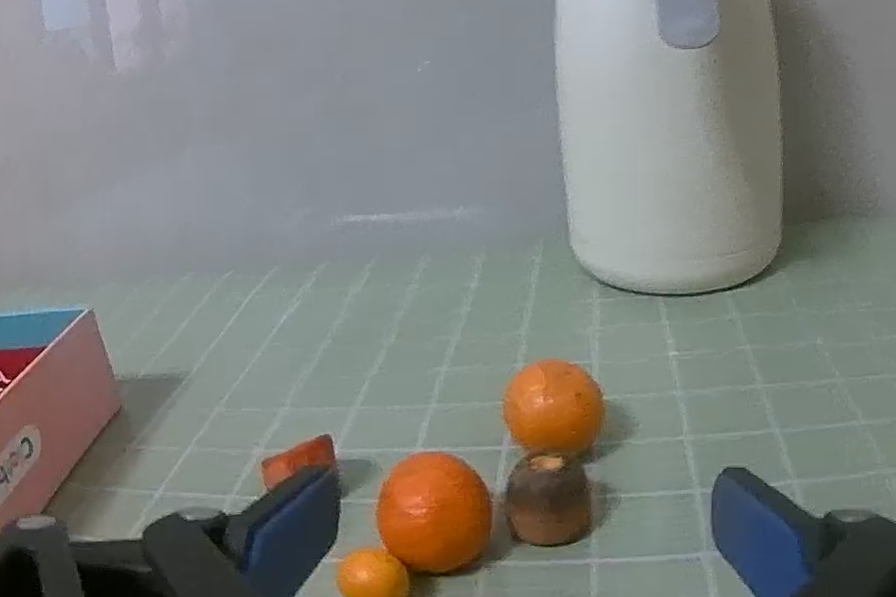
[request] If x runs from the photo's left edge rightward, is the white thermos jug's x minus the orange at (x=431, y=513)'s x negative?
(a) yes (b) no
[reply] b
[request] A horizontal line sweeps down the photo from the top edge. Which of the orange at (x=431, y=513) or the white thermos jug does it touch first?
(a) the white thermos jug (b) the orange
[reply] a
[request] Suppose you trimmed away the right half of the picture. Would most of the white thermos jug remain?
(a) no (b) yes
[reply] a
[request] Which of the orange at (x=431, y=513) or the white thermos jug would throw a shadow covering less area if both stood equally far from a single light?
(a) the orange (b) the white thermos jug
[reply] a
